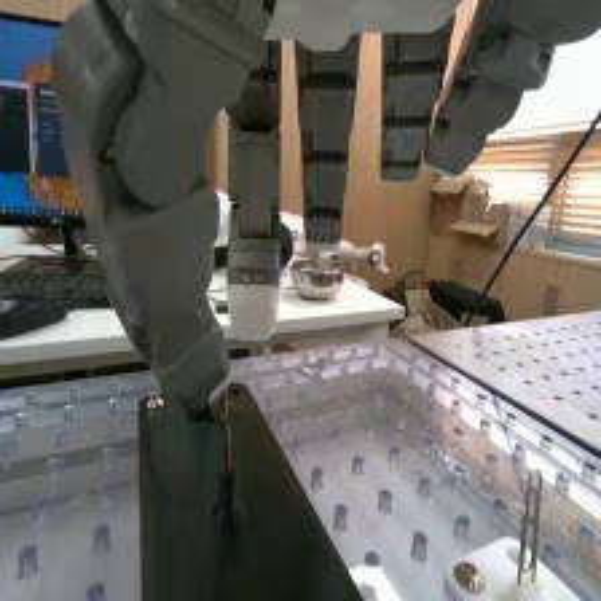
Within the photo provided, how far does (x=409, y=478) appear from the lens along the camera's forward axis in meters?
0.19

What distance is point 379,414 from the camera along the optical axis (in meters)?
0.25

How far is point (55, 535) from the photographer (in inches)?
5.93

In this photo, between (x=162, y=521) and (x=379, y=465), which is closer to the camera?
(x=162, y=521)

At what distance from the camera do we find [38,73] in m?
0.77

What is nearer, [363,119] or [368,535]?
[368,535]

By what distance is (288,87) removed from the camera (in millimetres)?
2477

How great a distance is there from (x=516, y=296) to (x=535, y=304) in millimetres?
137

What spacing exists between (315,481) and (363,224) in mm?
3010

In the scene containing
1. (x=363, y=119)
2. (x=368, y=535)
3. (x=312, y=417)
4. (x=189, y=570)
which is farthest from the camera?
(x=363, y=119)

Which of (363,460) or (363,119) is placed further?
(363,119)

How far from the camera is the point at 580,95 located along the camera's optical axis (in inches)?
91.45

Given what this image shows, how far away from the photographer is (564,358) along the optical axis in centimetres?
35.0

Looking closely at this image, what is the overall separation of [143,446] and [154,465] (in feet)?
0.06

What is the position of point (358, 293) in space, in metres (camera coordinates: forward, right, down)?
(0.807, 0.117, -0.009)

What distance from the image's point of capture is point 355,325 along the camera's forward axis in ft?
2.33

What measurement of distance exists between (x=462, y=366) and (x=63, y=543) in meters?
0.29

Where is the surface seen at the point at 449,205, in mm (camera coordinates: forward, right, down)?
(3172, 1253, -612)

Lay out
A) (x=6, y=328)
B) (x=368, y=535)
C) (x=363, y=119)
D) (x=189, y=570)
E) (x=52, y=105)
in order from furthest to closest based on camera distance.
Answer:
(x=363, y=119) → (x=52, y=105) → (x=6, y=328) → (x=368, y=535) → (x=189, y=570)

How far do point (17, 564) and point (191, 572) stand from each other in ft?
0.23

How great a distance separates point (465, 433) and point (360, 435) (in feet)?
0.22

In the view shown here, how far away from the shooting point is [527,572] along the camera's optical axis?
0.13 metres

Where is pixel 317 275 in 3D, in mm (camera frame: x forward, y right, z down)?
(743, 27, -36)
